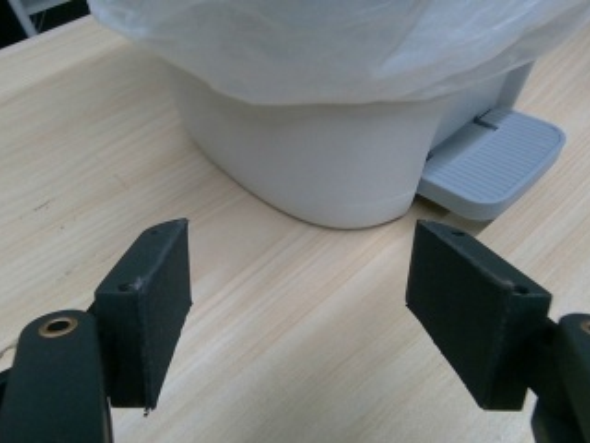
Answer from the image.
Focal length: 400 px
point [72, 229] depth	8.5 inches
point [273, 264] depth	7.6 inches
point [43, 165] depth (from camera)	10.0 inches
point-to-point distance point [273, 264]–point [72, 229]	4.6 inches
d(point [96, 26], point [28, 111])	6.0 inches
